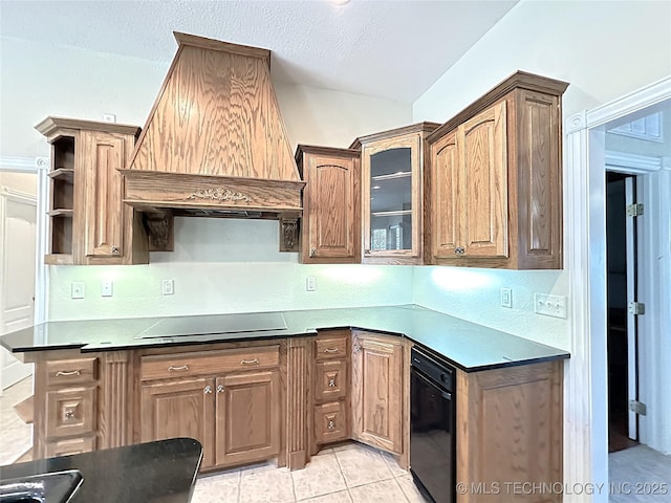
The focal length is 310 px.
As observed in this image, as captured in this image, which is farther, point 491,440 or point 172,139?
point 172,139

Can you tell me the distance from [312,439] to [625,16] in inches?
116

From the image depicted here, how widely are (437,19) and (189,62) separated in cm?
171

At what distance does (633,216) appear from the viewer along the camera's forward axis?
7.93 ft

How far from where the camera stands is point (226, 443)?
2.02 meters

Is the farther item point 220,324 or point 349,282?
point 349,282

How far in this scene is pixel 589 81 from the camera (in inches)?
62.4

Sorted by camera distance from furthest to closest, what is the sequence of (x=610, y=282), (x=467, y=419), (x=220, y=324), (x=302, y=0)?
(x=610, y=282), (x=220, y=324), (x=302, y=0), (x=467, y=419)

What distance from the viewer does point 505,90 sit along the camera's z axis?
1.59 m

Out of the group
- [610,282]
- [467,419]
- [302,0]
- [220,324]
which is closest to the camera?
[467,419]

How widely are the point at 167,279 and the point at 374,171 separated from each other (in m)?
1.89

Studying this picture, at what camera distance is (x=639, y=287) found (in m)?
2.40

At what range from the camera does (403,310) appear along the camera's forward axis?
9.43 feet

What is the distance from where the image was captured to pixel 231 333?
2.08m

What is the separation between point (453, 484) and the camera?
1576 millimetres

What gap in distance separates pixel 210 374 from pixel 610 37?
9.23ft

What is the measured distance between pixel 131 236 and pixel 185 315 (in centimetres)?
76

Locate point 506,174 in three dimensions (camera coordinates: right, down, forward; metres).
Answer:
(0.87, -0.39, 1.59)

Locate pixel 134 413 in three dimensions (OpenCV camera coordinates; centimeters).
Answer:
(-121, 98, 189)

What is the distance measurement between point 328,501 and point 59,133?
2.88m

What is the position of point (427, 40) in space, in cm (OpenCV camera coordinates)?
(66, -152, 226)

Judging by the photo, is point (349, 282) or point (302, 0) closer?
point (302, 0)

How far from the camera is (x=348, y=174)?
258 cm
